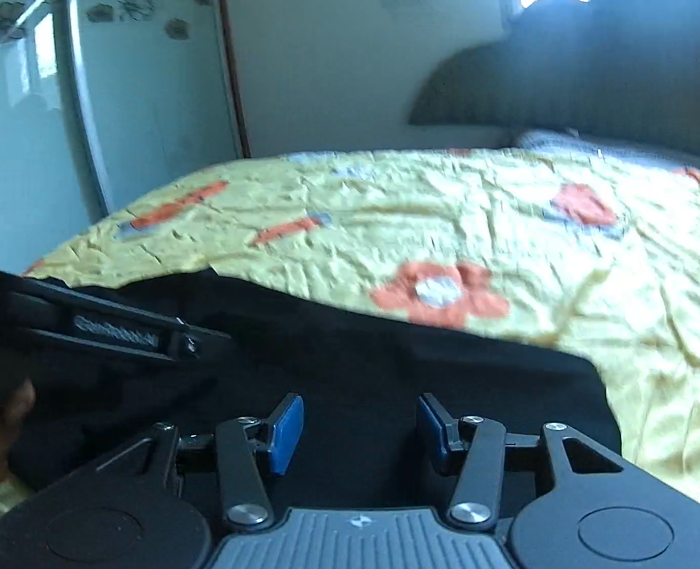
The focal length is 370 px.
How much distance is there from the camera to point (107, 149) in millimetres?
945

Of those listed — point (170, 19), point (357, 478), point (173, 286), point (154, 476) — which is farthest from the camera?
point (170, 19)

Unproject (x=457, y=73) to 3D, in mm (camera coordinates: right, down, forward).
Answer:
(393, -800, 1241)

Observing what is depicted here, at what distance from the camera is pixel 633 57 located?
37.15 inches

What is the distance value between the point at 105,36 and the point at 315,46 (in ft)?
2.76

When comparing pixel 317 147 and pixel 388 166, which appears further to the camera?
pixel 317 147

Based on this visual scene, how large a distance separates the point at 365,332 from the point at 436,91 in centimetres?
138.5

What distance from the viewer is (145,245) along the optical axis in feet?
1.47

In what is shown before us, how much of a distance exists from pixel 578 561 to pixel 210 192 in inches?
26.52

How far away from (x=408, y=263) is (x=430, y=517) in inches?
10.82

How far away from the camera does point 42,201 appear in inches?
30.48

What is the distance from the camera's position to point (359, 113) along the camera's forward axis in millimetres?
1454

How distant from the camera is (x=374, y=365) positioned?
172mm

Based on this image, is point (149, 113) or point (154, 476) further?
point (149, 113)

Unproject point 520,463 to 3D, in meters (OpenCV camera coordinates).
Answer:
(0.045, 0.046, 0.085)

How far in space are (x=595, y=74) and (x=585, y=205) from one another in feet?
3.70

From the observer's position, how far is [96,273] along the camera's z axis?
393 mm

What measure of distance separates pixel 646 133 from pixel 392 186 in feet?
4.29

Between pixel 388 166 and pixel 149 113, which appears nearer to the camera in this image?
pixel 388 166

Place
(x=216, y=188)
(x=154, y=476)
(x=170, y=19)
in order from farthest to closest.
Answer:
(x=170, y=19), (x=216, y=188), (x=154, y=476)

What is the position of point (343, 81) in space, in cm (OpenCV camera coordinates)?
(-3.2, -83.2, 140.5)

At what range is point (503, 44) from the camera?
1.12 meters

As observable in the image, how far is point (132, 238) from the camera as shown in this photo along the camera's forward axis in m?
0.47
